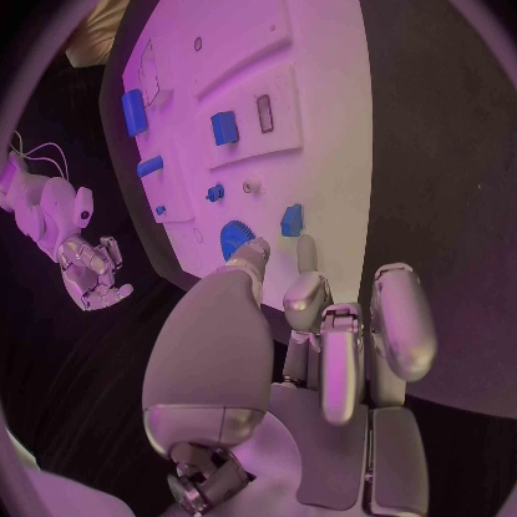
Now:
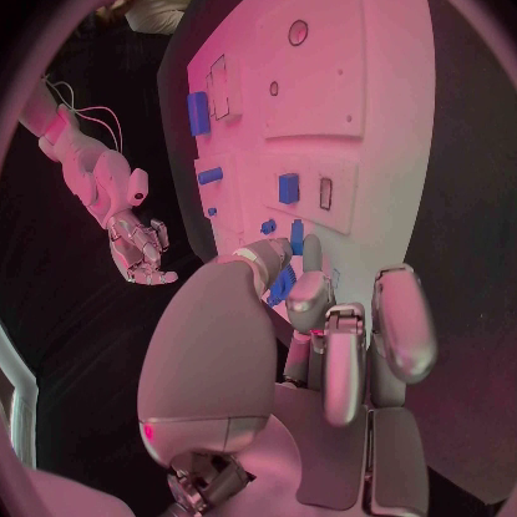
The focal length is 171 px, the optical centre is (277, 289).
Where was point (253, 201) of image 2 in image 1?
[196, 173]
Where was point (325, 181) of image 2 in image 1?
[262, 100]
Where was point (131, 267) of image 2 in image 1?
[85, 293]
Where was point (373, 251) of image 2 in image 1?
[334, 155]
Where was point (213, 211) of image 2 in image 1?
[161, 209]
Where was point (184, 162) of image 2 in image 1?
[131, 174]
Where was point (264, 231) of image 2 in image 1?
[211, 197]
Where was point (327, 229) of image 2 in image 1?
[276, 157]
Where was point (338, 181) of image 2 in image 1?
[275, 91]
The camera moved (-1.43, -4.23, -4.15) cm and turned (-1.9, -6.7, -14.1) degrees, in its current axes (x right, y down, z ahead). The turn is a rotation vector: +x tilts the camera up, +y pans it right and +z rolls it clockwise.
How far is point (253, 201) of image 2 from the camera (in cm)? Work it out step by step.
Match in image 1: (196, 173)
Lens distortion: too large to triangulate
Depth by eye ≈ 23.2 cm
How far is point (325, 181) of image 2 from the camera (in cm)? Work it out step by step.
Match in image 1: (262, 100)
Lens distortion: too large to triangulate
Depth by eye ≈ 14.1 cm
